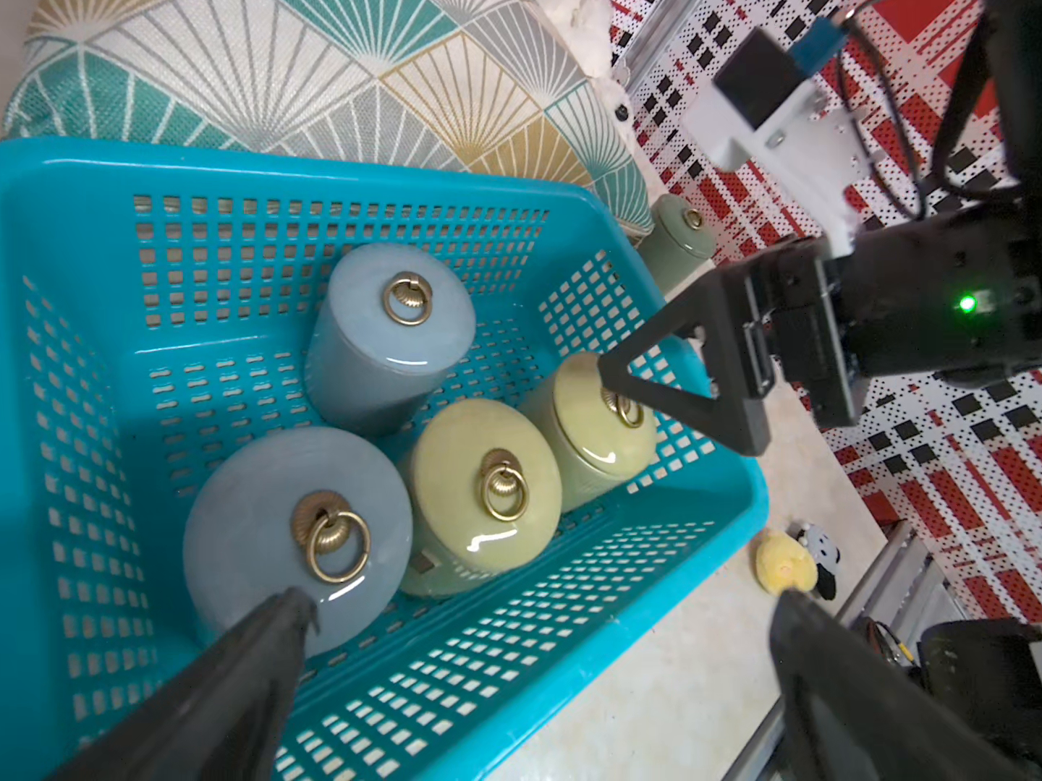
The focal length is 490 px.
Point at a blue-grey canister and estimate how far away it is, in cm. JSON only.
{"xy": [393, 330], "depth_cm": 24.5}
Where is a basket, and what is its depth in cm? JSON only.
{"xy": [128, 294], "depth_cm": 23.8}
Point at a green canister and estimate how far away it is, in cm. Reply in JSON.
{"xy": [678, 246], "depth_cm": 48.6}
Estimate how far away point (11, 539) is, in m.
0.133
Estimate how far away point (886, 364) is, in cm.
18.8
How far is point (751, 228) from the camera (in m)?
0.727
